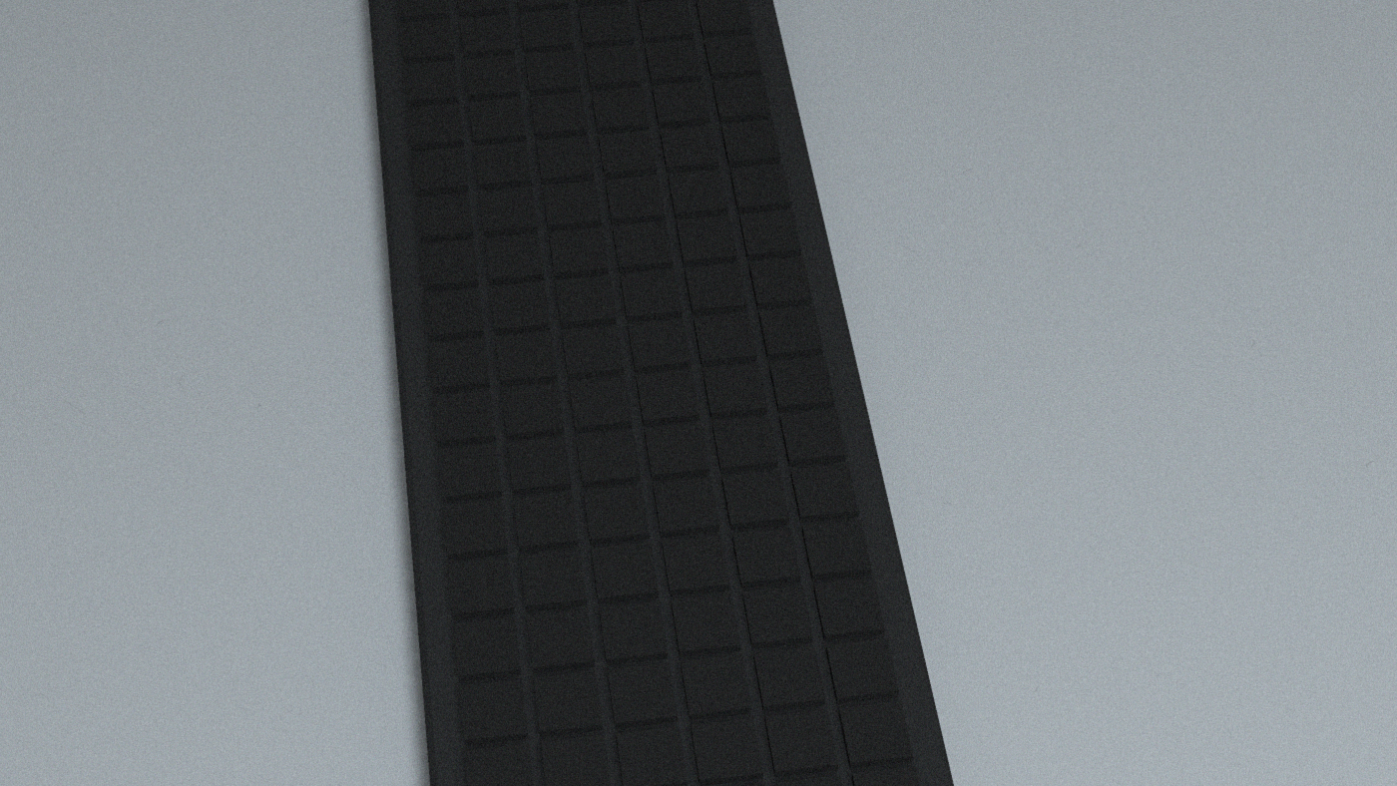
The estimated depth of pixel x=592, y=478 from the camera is 0.656 m.
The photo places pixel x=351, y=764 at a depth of 0.619 m.
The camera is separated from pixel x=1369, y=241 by 0.736 m.
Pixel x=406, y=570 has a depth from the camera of 0.657 m.
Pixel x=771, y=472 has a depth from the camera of 0.658 m.
